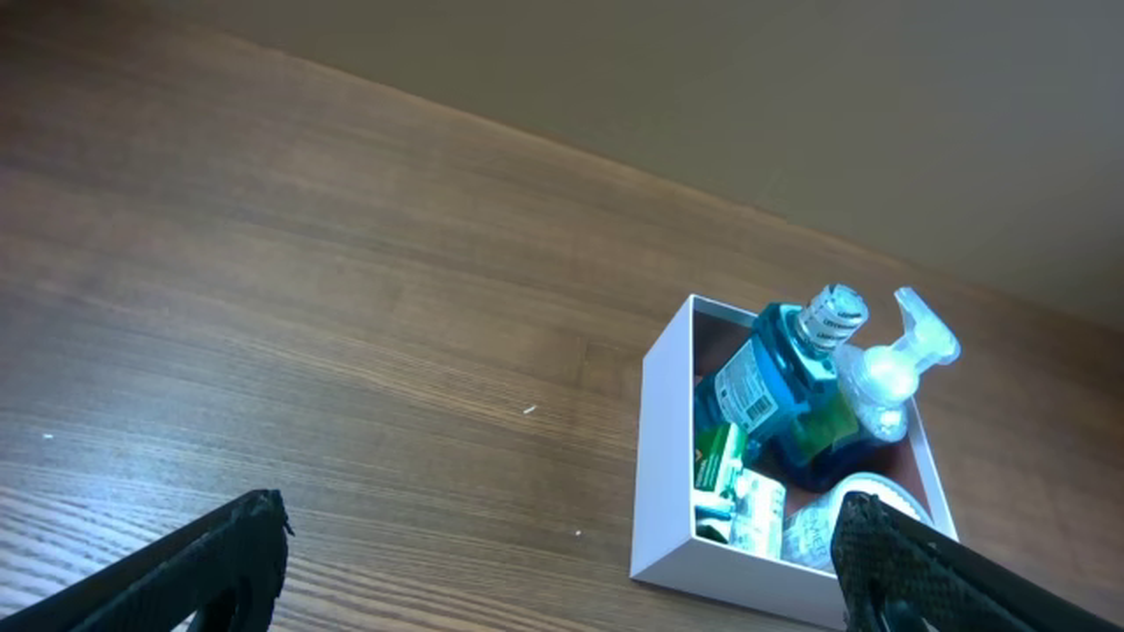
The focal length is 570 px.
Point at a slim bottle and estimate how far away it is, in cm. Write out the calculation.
Position in the image: (775, 383)
Endpoints: (750, 338), (824, 403)
Span in pixels = √((824 - 750)² + (403 - 338)²) = 98 px
Actual span ≈ 6.6 cm
Distance = focal length × actual span / span in pixels = 570 × 6.6 / 98 = 38.4 cm
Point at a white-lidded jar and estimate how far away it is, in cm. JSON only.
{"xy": [810, 525], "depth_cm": 38.2}
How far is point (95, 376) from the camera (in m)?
0.361
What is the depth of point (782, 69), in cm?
57.3
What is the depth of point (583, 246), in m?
0.573
